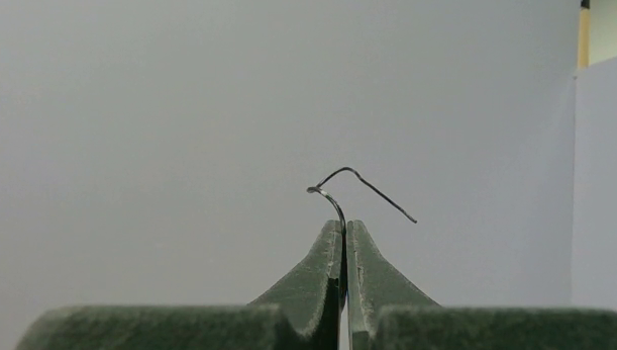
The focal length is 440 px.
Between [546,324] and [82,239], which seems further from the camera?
[82,239]

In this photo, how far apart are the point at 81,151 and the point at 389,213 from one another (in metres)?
0.380

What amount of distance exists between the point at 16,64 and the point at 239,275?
35.0cm

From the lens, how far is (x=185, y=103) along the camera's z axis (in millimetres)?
542

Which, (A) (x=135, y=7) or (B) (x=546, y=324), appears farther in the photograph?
(A) (x=135, y=7)

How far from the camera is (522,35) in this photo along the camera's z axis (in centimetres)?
57.9

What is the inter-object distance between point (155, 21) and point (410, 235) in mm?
408

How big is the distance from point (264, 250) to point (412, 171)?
21.6 cm

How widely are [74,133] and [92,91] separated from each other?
0.053 m

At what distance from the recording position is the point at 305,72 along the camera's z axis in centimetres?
55.2

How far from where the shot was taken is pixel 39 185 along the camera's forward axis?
540mm

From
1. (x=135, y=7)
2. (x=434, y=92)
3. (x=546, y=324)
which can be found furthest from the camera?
(x=434, y=92)

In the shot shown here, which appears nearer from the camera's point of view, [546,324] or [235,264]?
[546,324]

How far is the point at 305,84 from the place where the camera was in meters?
0.552

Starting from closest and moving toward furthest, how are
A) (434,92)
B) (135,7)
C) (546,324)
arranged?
(546,324) < (135,7) < (434,92)

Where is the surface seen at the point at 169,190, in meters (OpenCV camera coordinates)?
(-0.167, 0.019, 0.547)

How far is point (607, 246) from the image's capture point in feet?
1.748

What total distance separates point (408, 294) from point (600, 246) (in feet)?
1.942

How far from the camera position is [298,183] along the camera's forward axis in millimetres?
557

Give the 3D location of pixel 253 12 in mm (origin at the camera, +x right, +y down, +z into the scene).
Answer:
(-64, -196, 541)

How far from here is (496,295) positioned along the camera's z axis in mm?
579

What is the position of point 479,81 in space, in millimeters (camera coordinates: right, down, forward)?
(231, -126, 574)

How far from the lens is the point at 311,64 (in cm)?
55.2
